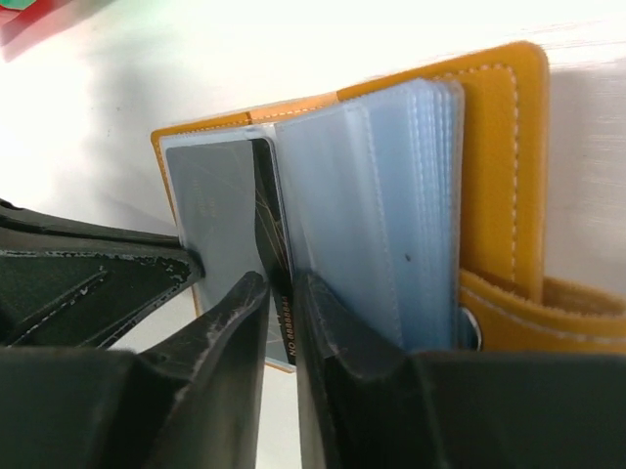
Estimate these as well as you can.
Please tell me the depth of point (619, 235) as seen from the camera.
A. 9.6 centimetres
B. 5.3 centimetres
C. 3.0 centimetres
A

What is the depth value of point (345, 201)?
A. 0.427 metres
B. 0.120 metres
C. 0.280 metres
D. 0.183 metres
B

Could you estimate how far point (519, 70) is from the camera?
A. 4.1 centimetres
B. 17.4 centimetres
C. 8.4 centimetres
C

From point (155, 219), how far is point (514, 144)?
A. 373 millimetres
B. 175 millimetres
B

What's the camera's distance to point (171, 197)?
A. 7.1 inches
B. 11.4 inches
A

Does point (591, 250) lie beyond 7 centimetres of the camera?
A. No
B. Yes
B

